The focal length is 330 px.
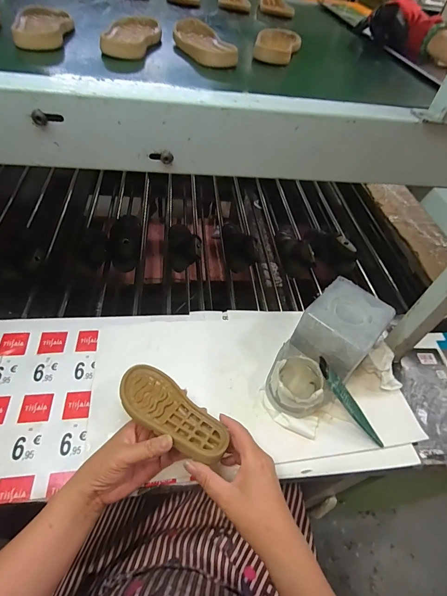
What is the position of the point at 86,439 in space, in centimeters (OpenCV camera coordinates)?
(-18.1, 18.6, 42.8)

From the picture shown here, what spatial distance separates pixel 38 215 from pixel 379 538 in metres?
1.427

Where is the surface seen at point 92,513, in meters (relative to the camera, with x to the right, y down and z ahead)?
(-0.143, 0.236, 0.356)

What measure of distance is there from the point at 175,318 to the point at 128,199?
790 millimetres

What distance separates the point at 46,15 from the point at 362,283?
0.754m

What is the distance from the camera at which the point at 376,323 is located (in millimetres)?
462

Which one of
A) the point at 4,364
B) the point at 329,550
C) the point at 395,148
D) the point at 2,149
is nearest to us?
the point at 2,149

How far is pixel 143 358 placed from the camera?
1.662ft

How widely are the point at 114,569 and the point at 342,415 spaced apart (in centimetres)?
39.6

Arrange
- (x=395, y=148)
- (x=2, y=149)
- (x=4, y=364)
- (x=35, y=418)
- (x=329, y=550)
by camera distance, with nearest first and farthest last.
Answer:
(x=2, y=149), (x=395, y=148), (x=35, y=418), (x=4, y=364), (x=329, y=550)

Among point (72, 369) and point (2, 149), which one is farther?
point (72, 369)

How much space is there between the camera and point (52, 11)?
478 millimetres

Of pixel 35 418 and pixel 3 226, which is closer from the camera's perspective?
pixel 35 418

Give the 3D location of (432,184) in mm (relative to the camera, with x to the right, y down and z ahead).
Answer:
(280, -152, 436)

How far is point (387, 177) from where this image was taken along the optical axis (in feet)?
1.359

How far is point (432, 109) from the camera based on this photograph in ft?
1.237

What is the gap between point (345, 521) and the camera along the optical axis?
3.473ft

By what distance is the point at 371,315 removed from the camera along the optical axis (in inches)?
18.54

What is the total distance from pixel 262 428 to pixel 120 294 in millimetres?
564

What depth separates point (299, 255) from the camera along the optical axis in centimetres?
73.6

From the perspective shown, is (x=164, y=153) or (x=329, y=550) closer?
(x=164, y=153)

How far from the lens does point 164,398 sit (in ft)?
1.357

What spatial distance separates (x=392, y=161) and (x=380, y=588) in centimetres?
125.3
